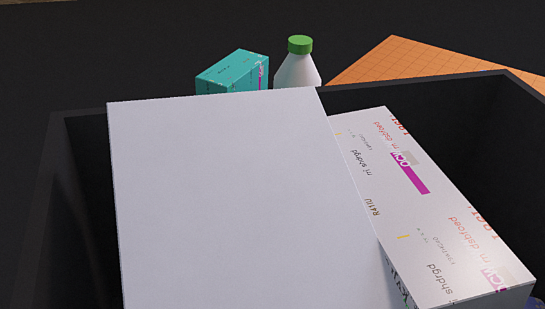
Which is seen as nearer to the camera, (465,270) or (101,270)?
(465,270)

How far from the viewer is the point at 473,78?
0.43 metres

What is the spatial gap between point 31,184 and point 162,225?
5.849 ft

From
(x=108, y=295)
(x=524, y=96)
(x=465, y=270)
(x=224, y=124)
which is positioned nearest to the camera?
(x=465, y=270)

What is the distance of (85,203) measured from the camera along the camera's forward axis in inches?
15.59

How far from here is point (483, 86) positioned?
43.8cm

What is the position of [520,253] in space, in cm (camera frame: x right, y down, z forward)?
(23.2, 9.2, 44.2)

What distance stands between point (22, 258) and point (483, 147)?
41.7 centimetres

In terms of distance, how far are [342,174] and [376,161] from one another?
42 millimetres

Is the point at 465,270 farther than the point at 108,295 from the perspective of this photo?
No

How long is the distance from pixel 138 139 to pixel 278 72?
350mm

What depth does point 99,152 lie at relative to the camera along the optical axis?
37.7 centimetres

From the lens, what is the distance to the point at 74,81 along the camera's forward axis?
245.6cm

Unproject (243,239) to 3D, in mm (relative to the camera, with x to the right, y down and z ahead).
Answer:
(-15, 45, 251)

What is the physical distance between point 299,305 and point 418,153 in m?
0.14

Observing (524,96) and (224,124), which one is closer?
(224,124)

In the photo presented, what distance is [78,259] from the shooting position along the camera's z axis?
34.0 centimetres

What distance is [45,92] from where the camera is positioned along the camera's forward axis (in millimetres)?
2357

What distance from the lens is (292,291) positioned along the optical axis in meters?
0.24

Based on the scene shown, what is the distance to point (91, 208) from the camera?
40.8 cm

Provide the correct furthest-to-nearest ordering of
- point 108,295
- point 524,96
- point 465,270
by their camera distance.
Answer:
point 108,295, point 524,96, point 465,270

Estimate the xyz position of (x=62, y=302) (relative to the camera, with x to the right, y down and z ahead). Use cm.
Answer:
(-12.5, 8.8, 28.1)

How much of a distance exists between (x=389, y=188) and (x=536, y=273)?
8.94 inches
